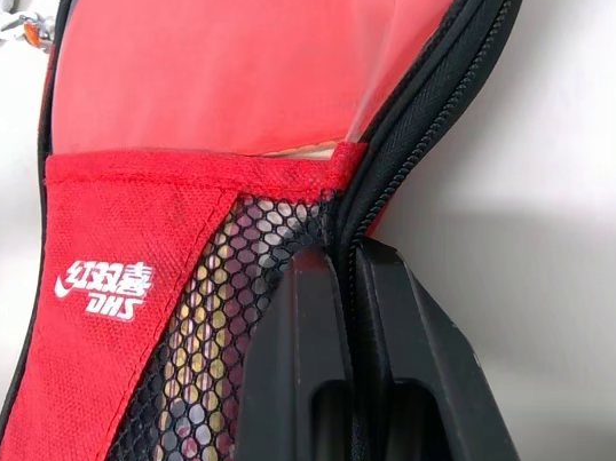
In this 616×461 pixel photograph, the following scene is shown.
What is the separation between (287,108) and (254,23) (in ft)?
0.099

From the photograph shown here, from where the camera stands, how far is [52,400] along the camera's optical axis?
0.122 meters

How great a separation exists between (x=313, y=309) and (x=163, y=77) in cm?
10.4

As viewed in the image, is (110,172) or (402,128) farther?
(110,172)

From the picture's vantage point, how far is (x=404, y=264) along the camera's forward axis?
0.259ft

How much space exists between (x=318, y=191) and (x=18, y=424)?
0.378ft

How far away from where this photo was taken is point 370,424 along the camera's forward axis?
68 mm

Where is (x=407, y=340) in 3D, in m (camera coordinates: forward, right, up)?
(0.066, 0.014, -0.016)

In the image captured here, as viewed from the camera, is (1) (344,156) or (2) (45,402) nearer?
(1) (344,156)

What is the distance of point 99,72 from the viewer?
0.506 ft

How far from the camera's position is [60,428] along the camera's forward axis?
11.7 centimetres

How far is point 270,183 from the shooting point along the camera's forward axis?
0.328 feet

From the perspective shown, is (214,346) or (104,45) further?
(104,45)

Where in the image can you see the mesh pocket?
(204, 319)

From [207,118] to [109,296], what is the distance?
0.184ft

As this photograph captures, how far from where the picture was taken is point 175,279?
4.17 inches

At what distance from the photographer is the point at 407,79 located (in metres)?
0.084

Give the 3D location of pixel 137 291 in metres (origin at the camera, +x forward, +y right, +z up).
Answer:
(0.113, -0.043, -0.015)
